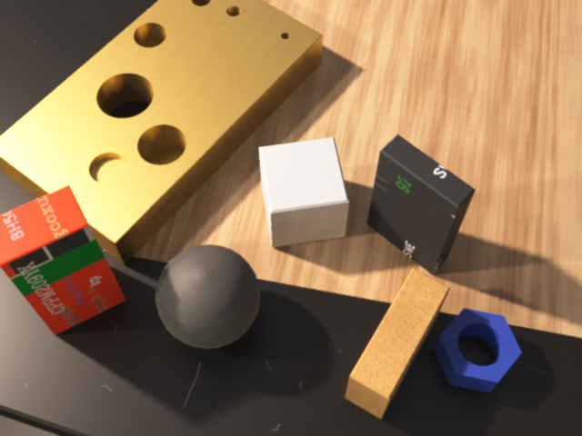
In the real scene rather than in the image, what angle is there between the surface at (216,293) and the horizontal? 24 degrees
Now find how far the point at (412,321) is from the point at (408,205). 6 cm
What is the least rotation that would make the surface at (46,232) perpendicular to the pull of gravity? 0 degrees
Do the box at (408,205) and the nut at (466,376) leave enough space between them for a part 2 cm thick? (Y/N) Y
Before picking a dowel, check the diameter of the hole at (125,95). 4 cm
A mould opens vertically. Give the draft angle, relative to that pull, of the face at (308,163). 90 degrees
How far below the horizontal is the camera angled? 61 degrees
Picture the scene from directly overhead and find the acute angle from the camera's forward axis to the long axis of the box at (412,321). 31 degrees
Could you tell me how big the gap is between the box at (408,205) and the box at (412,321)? 2 cm
